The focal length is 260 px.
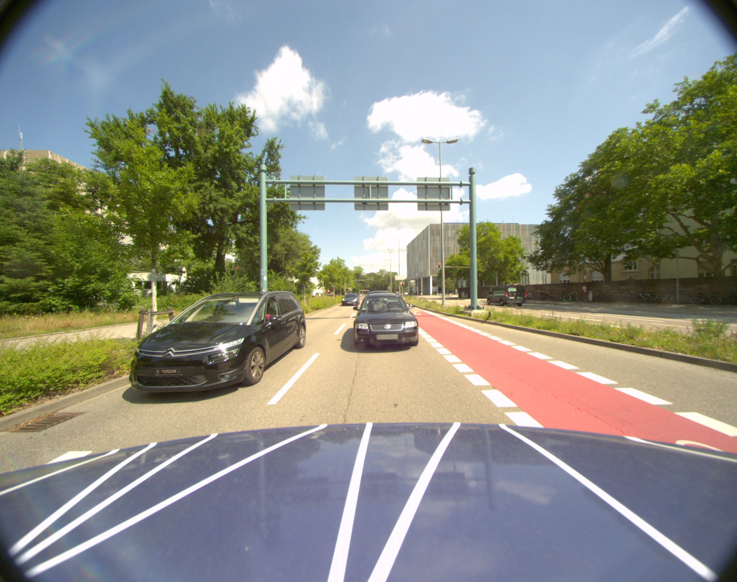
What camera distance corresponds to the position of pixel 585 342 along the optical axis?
22.3 ft

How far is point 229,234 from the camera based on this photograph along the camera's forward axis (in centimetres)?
2140

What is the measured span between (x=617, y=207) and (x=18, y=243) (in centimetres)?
3860

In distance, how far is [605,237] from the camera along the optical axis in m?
22.5

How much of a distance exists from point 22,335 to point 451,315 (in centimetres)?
1721

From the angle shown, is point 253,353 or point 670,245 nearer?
point 253,353

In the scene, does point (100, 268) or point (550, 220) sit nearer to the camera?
point (100, 268)

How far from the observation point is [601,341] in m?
6.70

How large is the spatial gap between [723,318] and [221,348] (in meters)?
24.4

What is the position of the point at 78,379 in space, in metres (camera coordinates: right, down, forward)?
(-4.75, 1.39, 4.21)

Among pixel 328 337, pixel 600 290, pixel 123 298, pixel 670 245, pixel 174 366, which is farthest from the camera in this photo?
pixel 600 290

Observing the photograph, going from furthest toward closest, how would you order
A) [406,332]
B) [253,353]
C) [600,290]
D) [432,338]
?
[600,290] → [432,338] → [406,332] → [253,353]

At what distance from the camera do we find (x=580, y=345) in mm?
6638

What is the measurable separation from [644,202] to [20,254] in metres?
36.6

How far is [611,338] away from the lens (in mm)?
6878

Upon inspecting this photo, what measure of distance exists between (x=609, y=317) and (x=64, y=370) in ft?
74.8

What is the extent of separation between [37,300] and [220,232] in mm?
12305

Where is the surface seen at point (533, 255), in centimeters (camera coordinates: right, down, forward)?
(2058, -481, 3252)

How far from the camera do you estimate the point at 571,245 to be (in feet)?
89.1

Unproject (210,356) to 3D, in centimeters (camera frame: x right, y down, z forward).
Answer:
(-233, 92, 379)

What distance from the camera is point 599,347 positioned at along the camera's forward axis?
20.5 feet

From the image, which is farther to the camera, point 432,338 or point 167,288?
point 167,288

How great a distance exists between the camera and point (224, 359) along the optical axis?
3952mm
